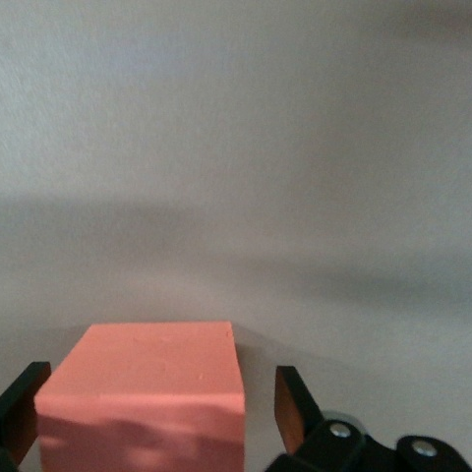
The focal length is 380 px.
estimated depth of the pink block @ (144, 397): 4.2 inches
